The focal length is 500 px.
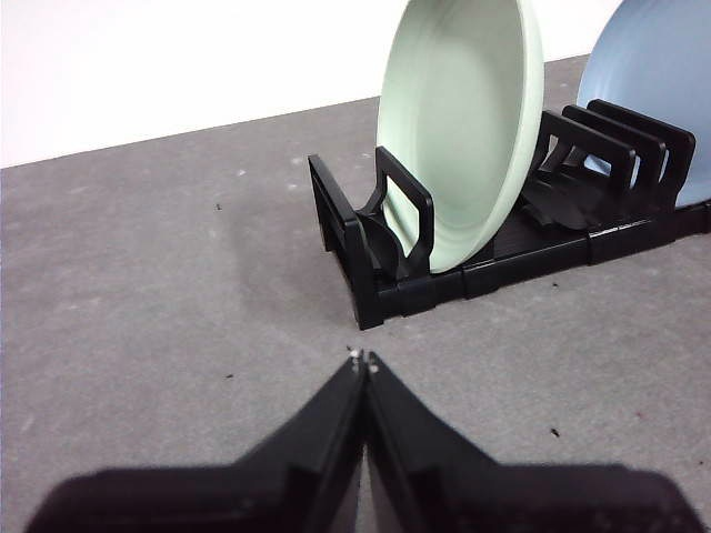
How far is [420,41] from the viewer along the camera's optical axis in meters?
0.37

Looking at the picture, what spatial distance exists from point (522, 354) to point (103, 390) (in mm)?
250

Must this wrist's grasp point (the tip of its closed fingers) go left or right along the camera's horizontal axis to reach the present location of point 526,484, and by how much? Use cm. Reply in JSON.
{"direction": "right", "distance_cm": 1.7}

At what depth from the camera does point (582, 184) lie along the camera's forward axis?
0.40 m

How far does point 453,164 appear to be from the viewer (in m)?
0.35

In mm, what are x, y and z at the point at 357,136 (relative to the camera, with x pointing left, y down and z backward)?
(9, -165, -632)

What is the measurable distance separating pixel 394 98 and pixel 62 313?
30.0 centimetres

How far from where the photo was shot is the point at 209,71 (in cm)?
69.7

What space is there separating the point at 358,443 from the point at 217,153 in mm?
583

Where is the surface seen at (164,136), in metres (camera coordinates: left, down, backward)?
(0.285, -0.188, -0.725)

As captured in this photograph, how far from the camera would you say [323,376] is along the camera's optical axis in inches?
11.65

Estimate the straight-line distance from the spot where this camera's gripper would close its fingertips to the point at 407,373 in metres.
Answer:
0.16

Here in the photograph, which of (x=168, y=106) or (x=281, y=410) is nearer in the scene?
(x=281, y=410)

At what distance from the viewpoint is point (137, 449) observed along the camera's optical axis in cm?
26.7

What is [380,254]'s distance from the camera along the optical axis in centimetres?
36.8

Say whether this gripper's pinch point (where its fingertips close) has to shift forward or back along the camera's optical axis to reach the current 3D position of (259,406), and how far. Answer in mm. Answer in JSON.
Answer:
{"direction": "forward", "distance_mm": 149}

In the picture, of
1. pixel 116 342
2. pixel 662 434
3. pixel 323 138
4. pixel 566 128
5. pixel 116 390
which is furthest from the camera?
pixel 323 138

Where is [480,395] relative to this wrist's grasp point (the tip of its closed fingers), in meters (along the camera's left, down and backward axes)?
(-0.062, 0.042, -0.138)

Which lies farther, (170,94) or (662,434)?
(170,94)

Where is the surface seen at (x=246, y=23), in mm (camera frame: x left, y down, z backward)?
(158, -326, -679)

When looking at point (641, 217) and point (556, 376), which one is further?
point (641, 217)

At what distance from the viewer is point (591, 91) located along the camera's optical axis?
42.8 cm

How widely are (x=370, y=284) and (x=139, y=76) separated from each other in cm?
54.1

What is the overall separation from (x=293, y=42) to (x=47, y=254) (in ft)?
1.43

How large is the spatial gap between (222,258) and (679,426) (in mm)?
335

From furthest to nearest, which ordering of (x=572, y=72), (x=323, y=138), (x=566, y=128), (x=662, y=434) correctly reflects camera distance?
1. (x=572, y=72)
2. (x=323, y=138)
3. (x=566, y=128)
4. (x=662, y=434)

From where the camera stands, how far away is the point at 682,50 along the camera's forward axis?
384 millimetres
